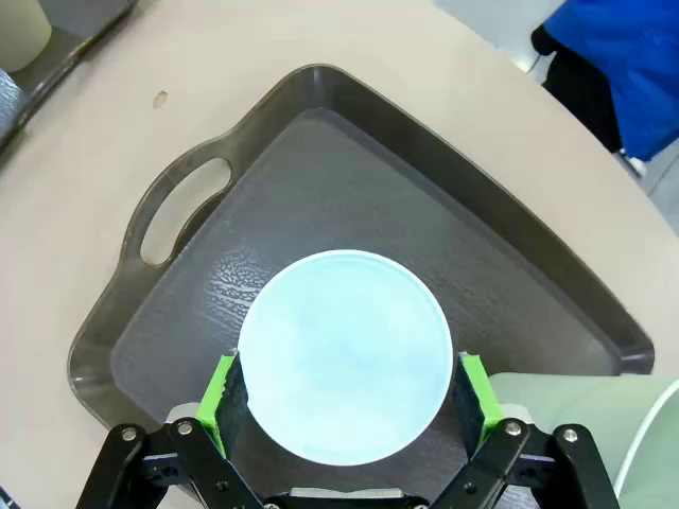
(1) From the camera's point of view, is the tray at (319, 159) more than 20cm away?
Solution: Yes
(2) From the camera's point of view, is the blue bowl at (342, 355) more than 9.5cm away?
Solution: Yes
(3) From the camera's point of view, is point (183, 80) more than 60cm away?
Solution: No
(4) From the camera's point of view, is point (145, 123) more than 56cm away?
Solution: No
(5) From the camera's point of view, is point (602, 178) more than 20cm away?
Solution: Yes
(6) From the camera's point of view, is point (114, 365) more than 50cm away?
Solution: No
